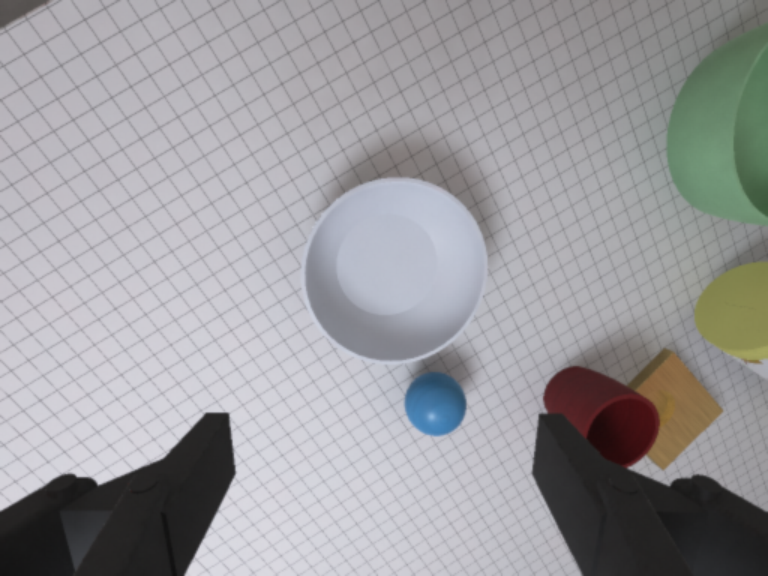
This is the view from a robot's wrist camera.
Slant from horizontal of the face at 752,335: 90°
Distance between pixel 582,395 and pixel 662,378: 9 cm
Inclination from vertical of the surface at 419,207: 49°
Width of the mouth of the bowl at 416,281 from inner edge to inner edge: 10 cm
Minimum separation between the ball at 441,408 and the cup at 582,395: 7 cm
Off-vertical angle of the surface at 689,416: 90°
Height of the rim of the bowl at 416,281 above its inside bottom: 3 cm
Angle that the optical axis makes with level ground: 73°
